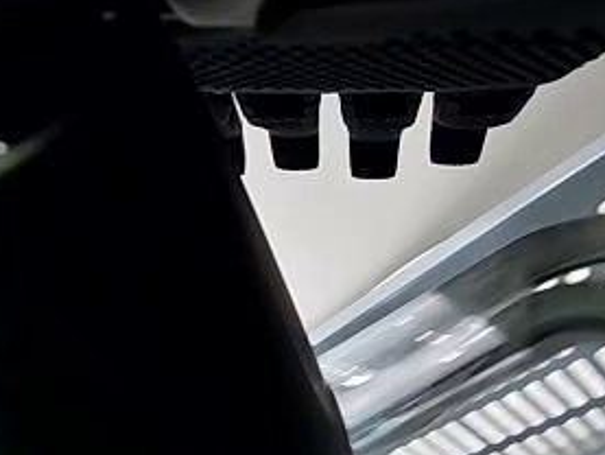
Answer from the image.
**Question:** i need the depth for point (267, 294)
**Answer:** 6.7 cm

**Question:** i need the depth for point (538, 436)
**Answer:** 40.7 cm

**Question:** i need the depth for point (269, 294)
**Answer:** 6.8 cm

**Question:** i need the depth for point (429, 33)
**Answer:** 6.7 cm

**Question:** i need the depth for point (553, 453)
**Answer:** 41.0 cm

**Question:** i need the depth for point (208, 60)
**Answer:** 7.2 cm

